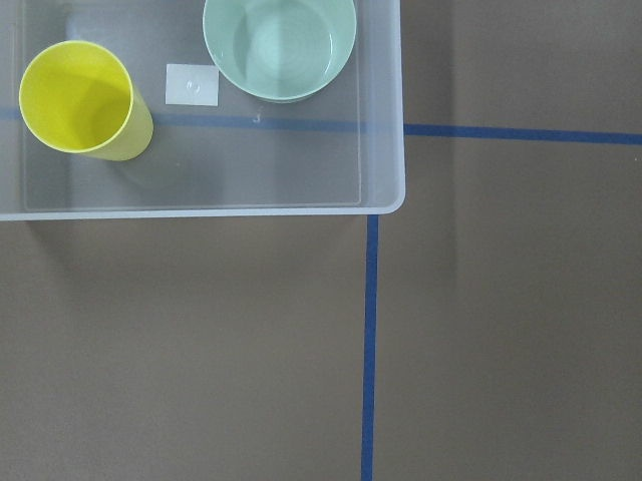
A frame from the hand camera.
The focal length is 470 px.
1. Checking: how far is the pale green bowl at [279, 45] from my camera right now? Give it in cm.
Approximately 40.7cm.
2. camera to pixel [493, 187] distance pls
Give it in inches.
The depth is 16.4in.
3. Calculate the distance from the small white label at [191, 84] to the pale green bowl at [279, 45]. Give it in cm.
Roughly 8.4cm in a straight line.
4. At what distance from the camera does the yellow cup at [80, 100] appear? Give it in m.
0.376m.
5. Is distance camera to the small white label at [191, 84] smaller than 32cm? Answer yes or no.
No
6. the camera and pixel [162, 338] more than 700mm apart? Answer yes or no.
No
